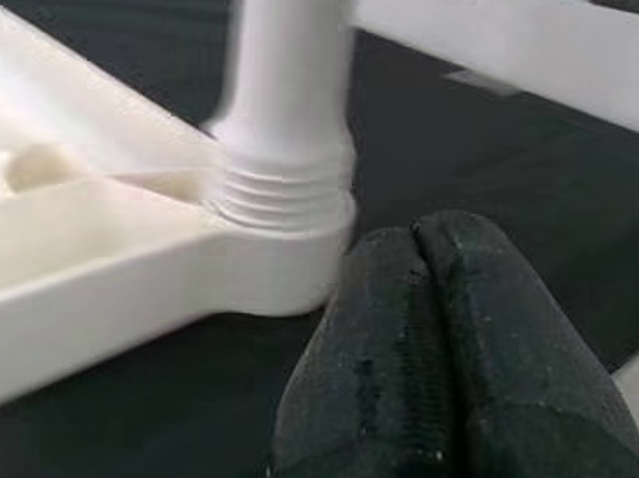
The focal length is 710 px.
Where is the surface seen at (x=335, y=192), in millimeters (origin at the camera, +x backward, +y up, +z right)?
(-284, 19, 6)

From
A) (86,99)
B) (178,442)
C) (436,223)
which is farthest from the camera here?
(86,99)

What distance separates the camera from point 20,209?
26.1 cm

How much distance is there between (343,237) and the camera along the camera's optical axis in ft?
0.956

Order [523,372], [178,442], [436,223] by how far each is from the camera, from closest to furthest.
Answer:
[523,372]
[436,223]
[178,442]

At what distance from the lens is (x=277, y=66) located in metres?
0.251

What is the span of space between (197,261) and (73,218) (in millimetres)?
50

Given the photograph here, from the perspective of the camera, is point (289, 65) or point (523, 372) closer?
point (523, 372)

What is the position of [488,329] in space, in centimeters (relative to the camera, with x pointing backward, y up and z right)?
(-6.9, -0.9, 1.6)

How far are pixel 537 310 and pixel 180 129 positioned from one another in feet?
0.988

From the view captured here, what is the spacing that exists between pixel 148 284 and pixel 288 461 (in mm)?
200

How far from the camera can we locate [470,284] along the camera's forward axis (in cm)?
7.5

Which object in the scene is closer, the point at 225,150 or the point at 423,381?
the point at 423,381

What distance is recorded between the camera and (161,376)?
0.254m

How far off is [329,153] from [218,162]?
4.4 centimetres

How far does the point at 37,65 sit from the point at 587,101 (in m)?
0.421

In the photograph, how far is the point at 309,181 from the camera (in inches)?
10.88

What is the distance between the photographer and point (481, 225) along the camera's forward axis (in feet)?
0.286

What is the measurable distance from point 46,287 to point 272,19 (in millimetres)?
115

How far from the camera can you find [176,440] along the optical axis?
0.232m

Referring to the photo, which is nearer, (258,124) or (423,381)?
(423,381)

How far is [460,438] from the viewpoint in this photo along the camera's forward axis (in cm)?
6.4

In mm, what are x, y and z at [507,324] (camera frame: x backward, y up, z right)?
(-69, -8, 18)
